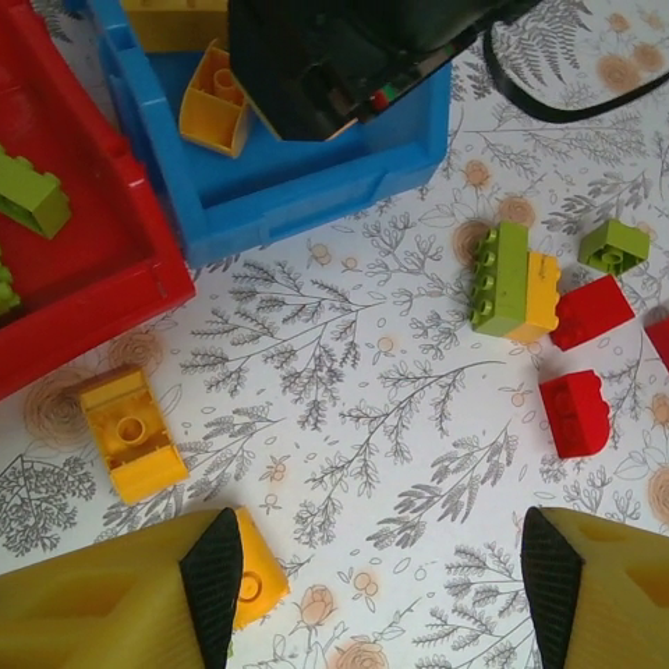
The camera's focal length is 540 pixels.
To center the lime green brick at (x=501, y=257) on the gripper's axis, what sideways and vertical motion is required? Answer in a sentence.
The gripper should go 75 millimetres to the right and 28 millimetres down.
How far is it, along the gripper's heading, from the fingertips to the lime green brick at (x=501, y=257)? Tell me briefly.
243 millimetres or so.
